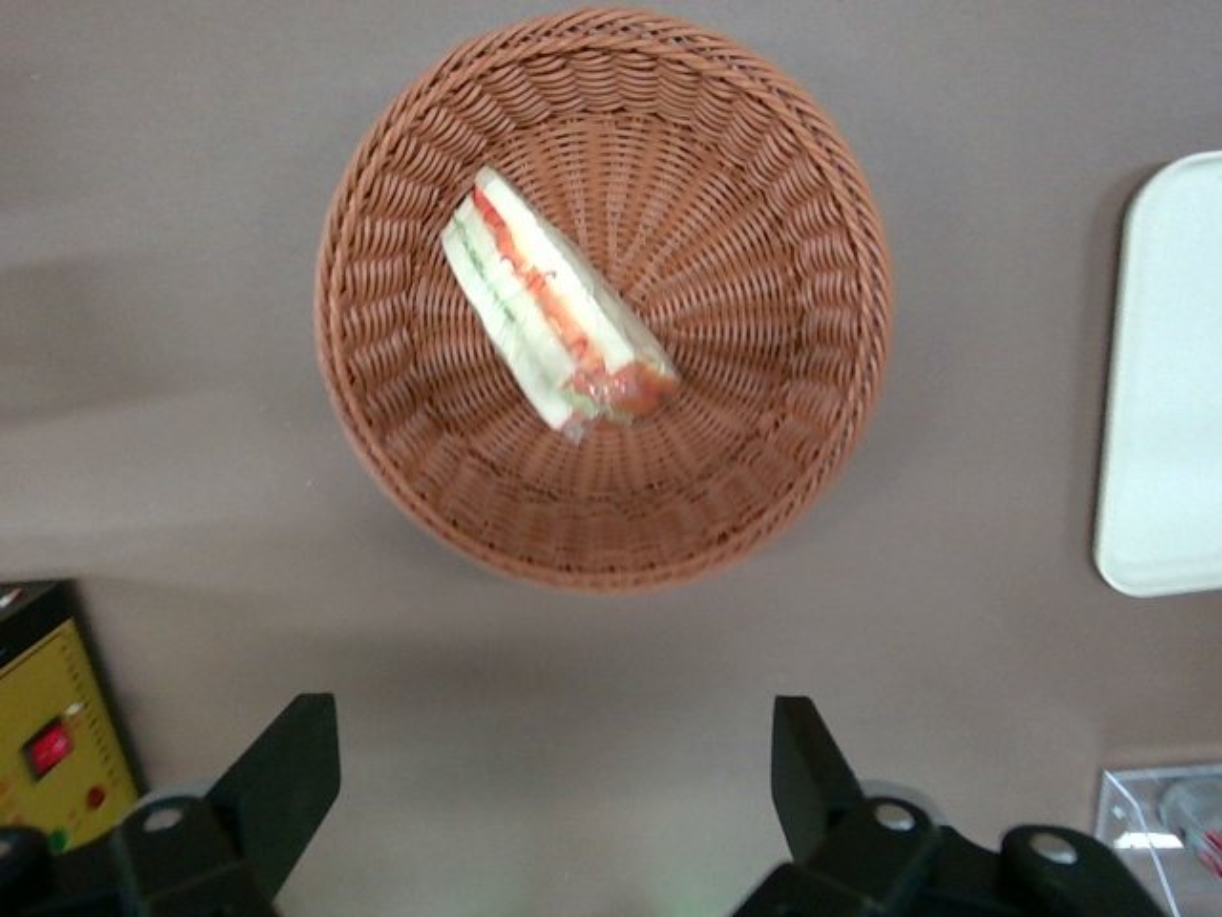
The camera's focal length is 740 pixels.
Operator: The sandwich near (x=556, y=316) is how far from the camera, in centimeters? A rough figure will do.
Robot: Looks like 32 cm.
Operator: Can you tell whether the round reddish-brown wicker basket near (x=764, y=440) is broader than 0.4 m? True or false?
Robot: False.
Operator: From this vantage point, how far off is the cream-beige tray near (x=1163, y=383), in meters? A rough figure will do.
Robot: The cream-beige tray near (x=1163, y=383) sits about 0.44 m away.
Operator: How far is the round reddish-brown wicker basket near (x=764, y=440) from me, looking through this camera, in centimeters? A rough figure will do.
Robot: 43 cm or so.
